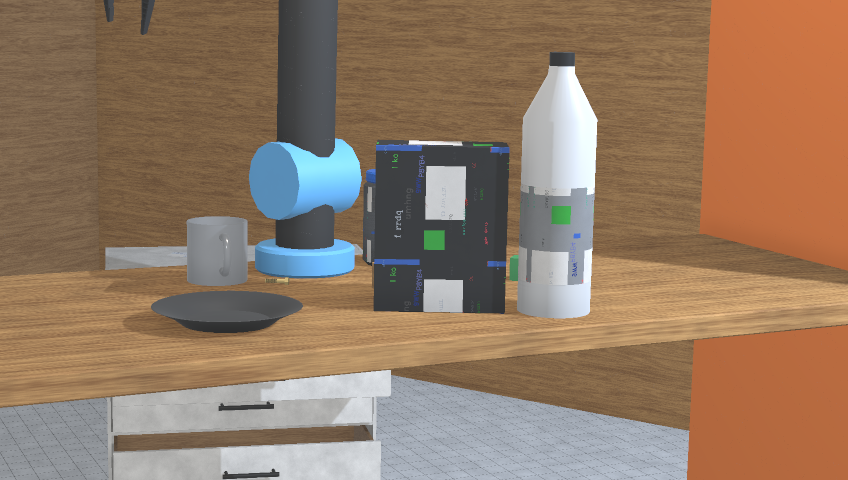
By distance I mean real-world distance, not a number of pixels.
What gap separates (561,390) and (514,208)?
591 millimetres

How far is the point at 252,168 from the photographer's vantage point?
197.9 centimetres

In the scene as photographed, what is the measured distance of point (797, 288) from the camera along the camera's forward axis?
6.397 feet

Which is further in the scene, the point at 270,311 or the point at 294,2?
the point at 294,2

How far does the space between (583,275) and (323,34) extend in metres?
0.484

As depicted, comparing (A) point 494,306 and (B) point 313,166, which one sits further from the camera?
(B) point 313,166

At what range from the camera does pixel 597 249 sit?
2.223 metres

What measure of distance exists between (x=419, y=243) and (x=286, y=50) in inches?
14.27

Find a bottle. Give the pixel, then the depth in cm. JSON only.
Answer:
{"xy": [557, 196], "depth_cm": 171.3}

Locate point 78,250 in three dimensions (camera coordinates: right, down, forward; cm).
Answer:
(-130.8, 4.0, 555.7)

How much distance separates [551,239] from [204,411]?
185.4 centimetres

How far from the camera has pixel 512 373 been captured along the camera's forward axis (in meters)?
4.700

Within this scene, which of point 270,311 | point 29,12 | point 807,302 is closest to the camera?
point 270,311

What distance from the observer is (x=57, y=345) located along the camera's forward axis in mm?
1555

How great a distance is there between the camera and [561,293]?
5.684 ft

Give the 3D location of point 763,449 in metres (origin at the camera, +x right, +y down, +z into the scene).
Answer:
(0.528, 0.326, 2.284)

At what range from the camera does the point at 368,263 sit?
2050 millimetres

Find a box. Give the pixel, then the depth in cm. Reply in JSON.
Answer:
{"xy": [441, 226], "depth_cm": 173.8}

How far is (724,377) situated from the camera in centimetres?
236.5
